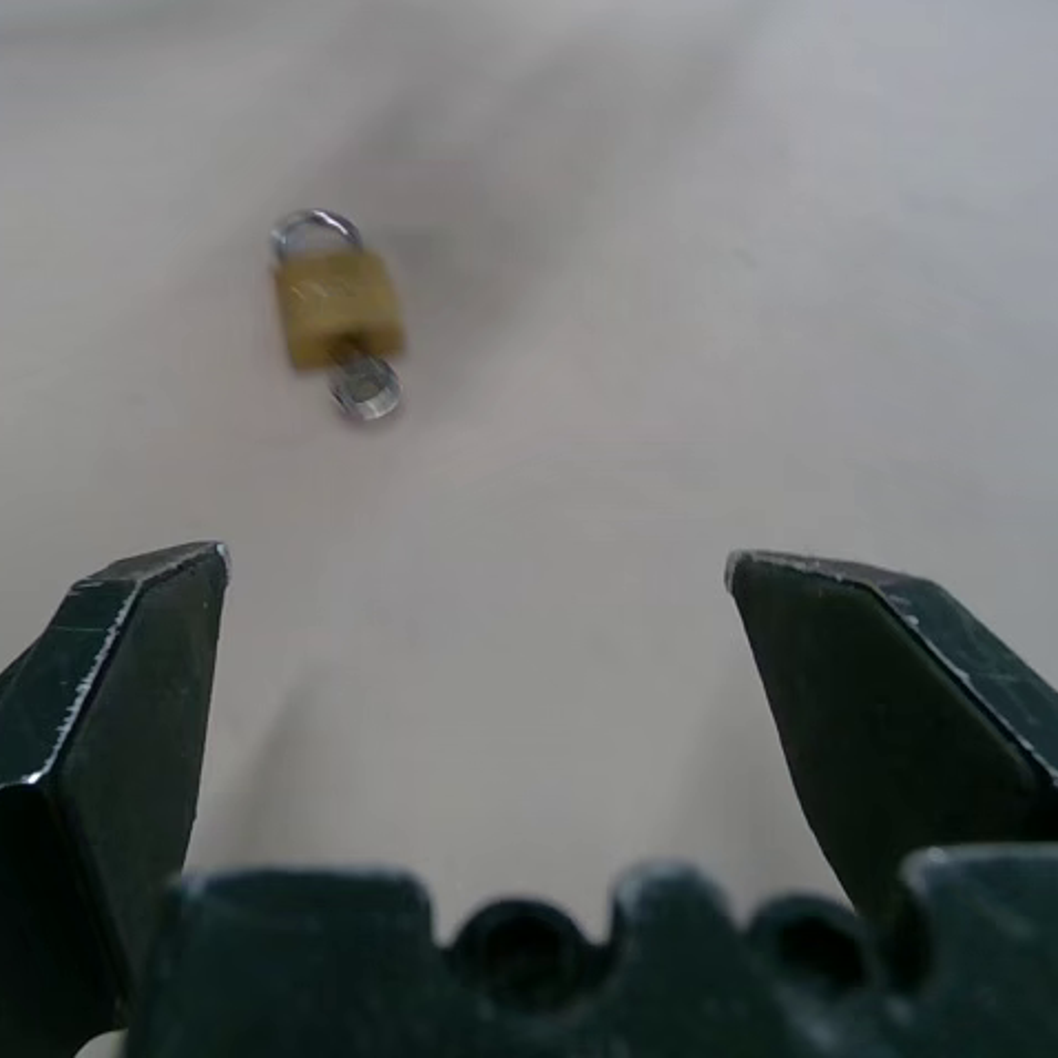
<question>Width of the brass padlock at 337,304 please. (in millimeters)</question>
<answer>Just about 24 millimeters.</answer>
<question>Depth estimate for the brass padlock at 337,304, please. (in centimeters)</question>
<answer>It's about 17.5 centimeters away.</answer>
